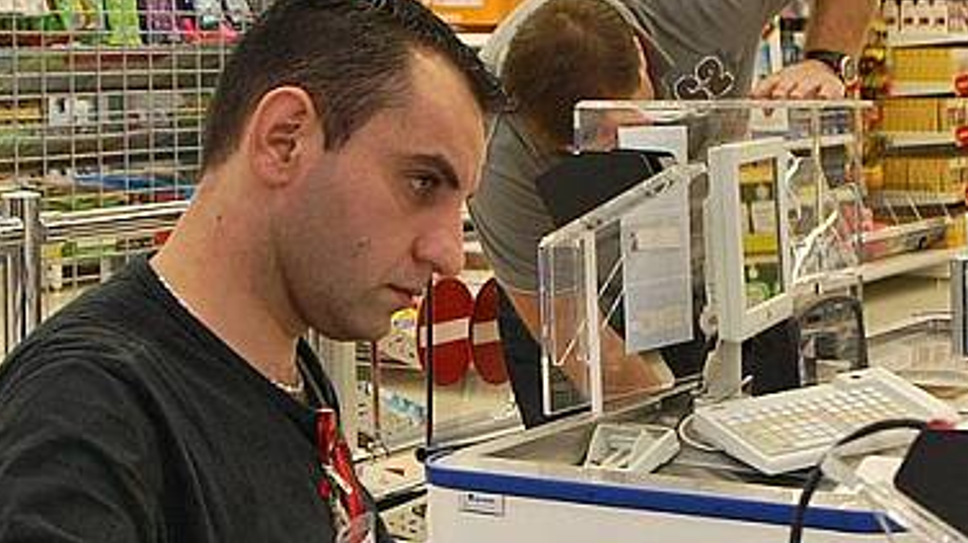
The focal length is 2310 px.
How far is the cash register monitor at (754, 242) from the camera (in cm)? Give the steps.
Edge pixels: (745, 141), (750, 339)
True size ≈ 31.7 cm
Size in the image = sqrt((750 - 745)^2 + (339 - 141)^2) = 198 px
Depth = focal length * true size / size in the image = 2310 * 31.7 / 198 = 369.8 cm
